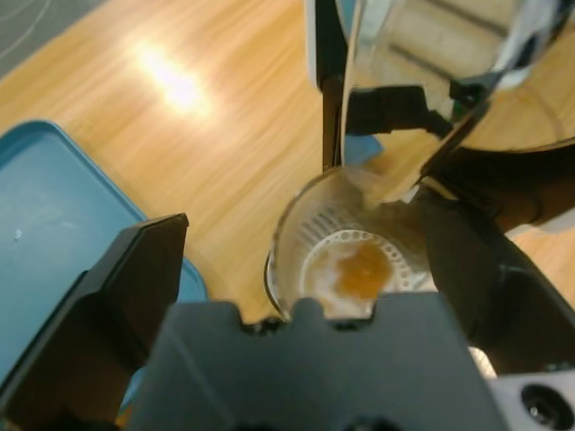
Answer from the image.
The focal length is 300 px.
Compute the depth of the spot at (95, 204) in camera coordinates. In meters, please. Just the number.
0.237
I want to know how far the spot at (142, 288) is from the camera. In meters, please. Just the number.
0.087
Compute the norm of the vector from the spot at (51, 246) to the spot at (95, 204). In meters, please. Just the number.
0.042
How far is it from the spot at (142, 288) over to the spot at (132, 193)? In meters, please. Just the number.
0.176
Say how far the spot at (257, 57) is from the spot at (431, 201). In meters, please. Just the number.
0.238
